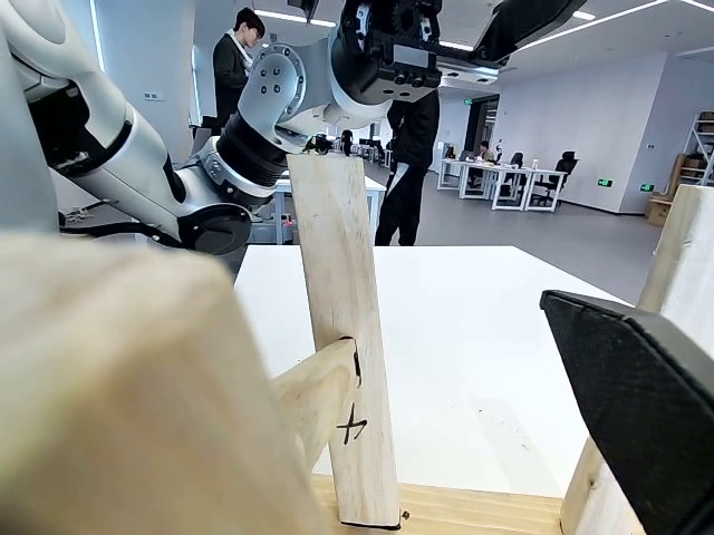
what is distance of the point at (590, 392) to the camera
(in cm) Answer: 7.4cm
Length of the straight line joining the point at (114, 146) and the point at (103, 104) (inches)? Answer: 1.2in
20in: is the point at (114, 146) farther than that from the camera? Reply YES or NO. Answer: NO
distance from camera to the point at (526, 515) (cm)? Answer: 22.9cm
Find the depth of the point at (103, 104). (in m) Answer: 0.251m
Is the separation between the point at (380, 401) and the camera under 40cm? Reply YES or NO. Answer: YES
